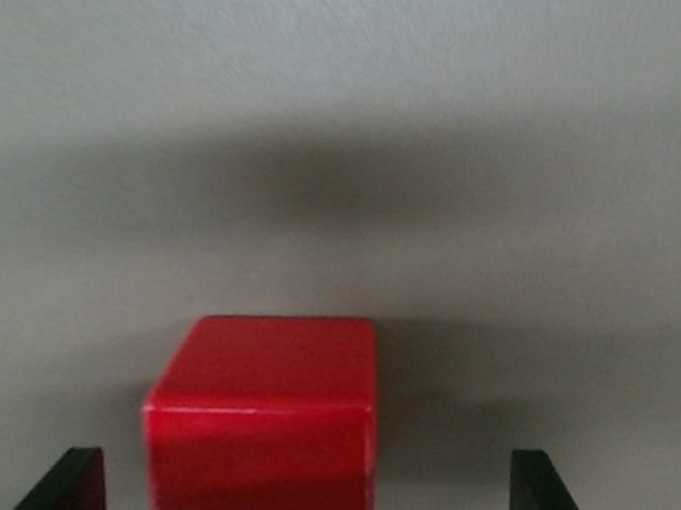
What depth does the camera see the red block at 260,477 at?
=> The depth is 146 mm.
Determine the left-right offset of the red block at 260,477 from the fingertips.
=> Maybe 9 mm left.
